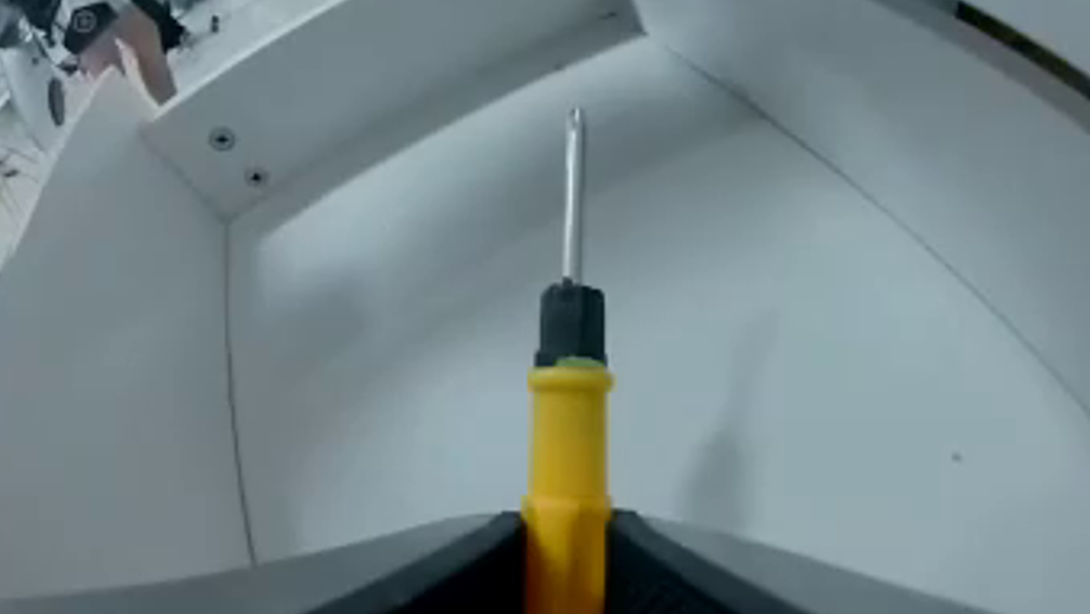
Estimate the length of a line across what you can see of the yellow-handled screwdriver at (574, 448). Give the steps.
Actual size ≈ 1.7 cm
Edges: (530, 447), (607, 449)
Size in the image = √((607 − 530)² + (449 − 447)²) = 77 px
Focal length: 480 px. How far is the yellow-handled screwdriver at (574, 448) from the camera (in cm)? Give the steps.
Distance from the camera = focal length × actual size / size in the image = 480 × 1.7 / 77 = 10.6 cm
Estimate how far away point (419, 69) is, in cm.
26.7
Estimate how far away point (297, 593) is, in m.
0.063
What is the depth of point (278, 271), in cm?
23.2
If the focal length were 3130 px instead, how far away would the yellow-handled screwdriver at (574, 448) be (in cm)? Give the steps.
Distance from the camera = focal length × actual size / size in the image = 3130 × 1.7 / 77 = 69.1 cm
